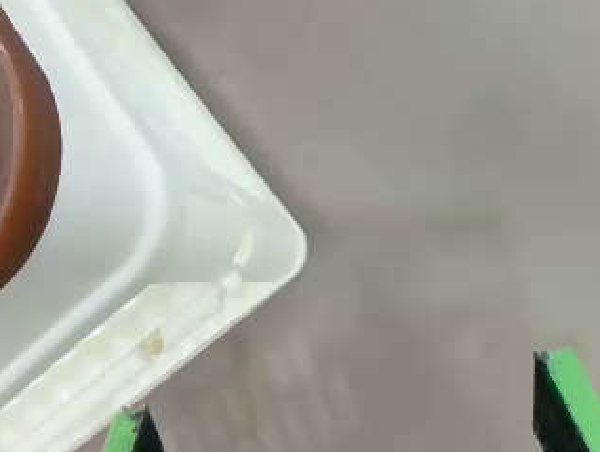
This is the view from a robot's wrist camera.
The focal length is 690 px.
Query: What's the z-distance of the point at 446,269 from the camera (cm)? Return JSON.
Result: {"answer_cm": 27}
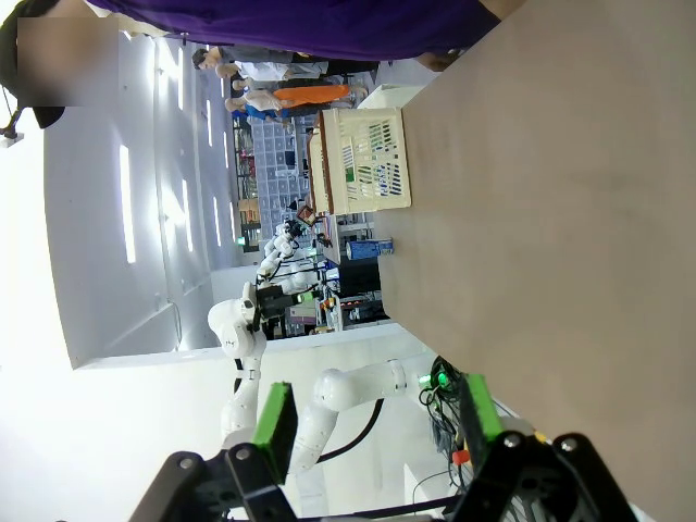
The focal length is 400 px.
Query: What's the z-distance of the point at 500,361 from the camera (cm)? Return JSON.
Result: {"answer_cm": 59}
